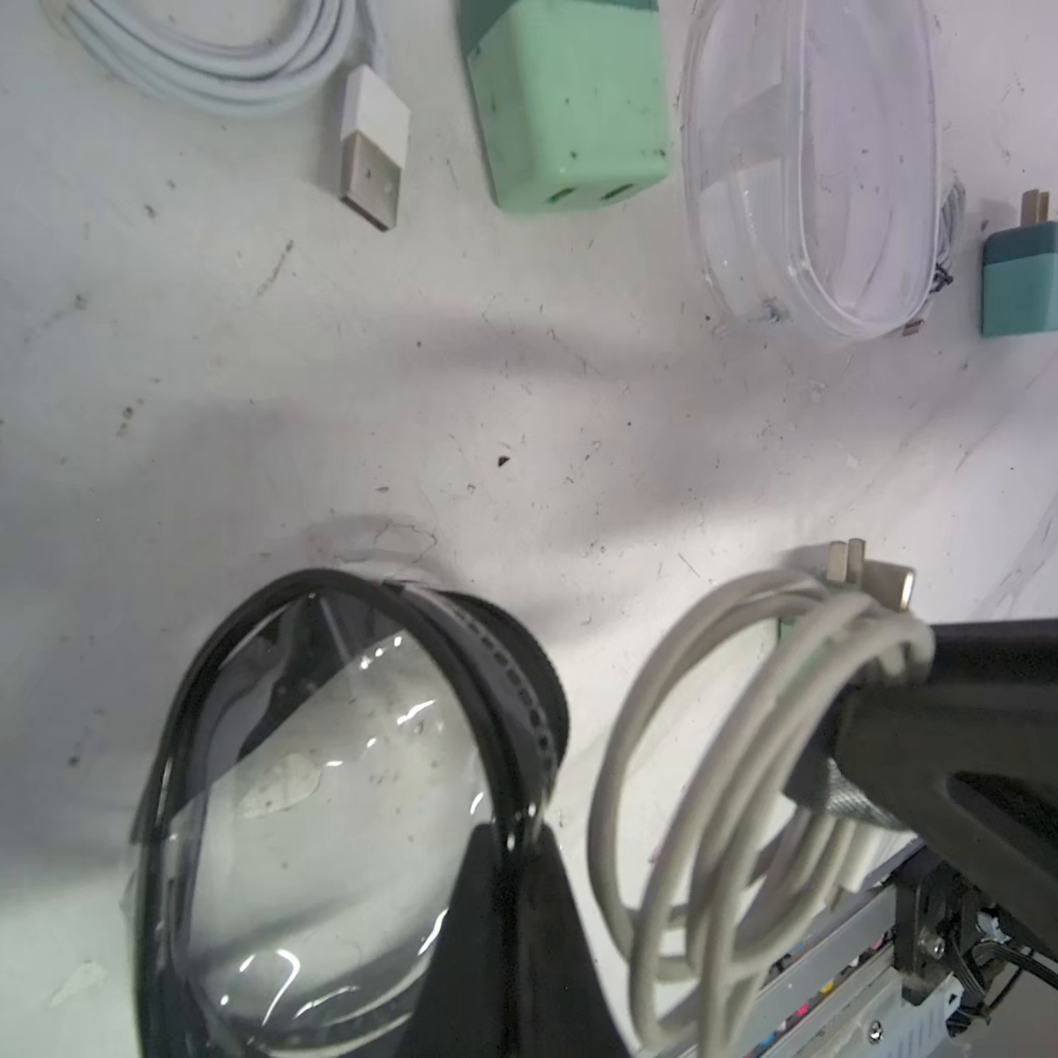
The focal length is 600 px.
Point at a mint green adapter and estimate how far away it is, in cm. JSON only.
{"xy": [563, 60], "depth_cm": 12.3}
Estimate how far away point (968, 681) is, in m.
0.102
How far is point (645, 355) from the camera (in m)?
0.178
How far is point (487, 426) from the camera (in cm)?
15.1
